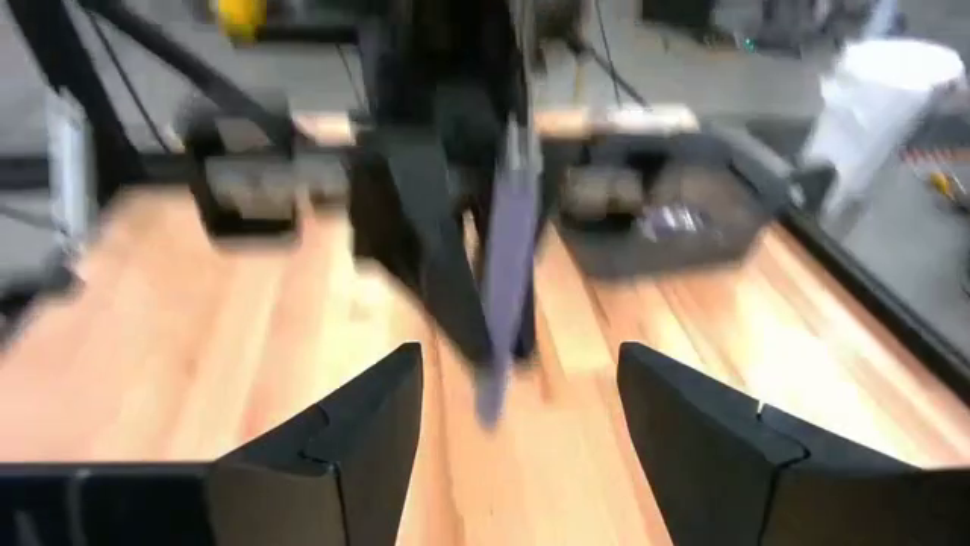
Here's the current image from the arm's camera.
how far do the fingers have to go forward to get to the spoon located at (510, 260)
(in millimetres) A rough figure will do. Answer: 40 mm
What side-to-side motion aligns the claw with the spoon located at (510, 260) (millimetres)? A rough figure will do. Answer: 2 mm left
